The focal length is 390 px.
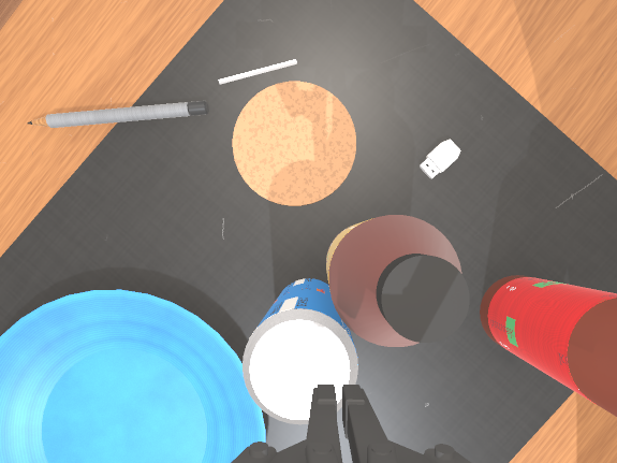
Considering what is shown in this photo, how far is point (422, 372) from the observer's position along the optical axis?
0.989 ft

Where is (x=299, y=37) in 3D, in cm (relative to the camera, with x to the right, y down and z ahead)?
(-0.7, -15.3, 30.8)

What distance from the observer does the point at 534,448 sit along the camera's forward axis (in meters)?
0.300

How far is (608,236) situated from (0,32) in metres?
0.510

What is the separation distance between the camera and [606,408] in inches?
6.96

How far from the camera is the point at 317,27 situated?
1.008 ft

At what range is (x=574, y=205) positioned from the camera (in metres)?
0.299

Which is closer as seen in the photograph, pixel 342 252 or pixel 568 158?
pixel 342 252

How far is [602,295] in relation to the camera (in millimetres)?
200

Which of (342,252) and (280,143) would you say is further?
(280,143)

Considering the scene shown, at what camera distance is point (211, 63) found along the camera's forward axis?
310mm

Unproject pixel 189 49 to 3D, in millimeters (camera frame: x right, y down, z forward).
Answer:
(-94, -144, 310)

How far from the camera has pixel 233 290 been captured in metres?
0.307

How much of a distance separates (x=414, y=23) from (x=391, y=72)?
0.043 meters

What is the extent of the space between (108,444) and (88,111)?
0.262 m

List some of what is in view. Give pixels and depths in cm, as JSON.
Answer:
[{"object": "pen", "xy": [123, 114], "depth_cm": 30.1}, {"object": "plug", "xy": [440, 158], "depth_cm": 29.5}, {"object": "can", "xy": [298, 352], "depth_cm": 17.1}, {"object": "plate", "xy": [108, 402], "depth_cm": 30.5}, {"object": "bottle", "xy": [404, 287], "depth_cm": 13.1}, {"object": "coaster", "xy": [294, 143], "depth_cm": 30.3}]

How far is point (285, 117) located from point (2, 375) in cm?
29.3
